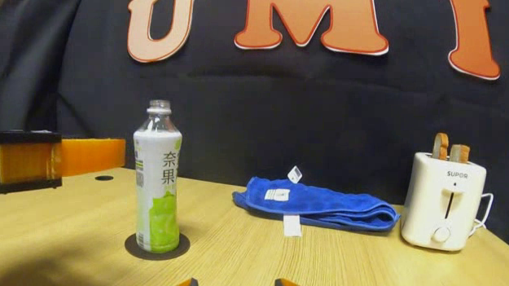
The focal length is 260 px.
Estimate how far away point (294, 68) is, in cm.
51.2
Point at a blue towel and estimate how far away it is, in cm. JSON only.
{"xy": [326, 209], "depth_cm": 43.3}
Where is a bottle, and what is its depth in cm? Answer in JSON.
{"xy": [156, 137], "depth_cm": 28.0}
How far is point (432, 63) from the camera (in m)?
0.37
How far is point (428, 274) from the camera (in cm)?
23.6
